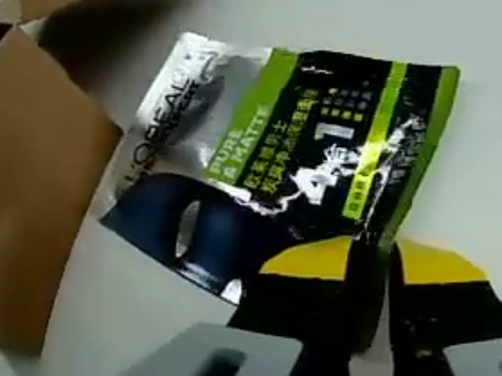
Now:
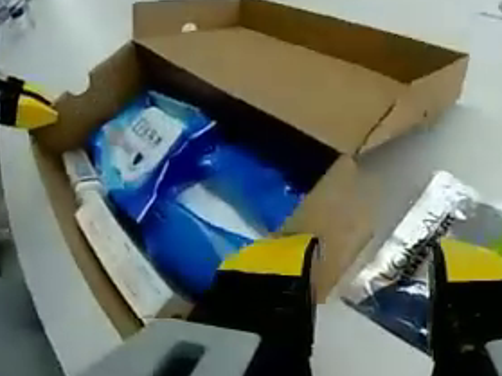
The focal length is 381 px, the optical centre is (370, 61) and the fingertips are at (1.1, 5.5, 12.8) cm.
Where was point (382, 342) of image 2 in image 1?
[129, 259]
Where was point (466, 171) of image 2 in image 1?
[222, 27]
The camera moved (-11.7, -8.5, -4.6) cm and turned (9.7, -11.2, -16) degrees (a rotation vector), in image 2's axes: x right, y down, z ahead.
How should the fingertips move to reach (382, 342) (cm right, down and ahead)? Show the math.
Match in image 1: (129, 259)
Lens distortion: too large to triangulate
Depth: about 18.2 cm
Right of the camera: about 0.7 cm
Down from the camera: about 16.8 cm
Offset = (right, down, depth) - fingertips = (0.7, 16.8, 18.2) - (1.1, 5.5, 12.8) = (-0.4, 11.3, 5.4) cm
Is that point where the fingertips would close? no
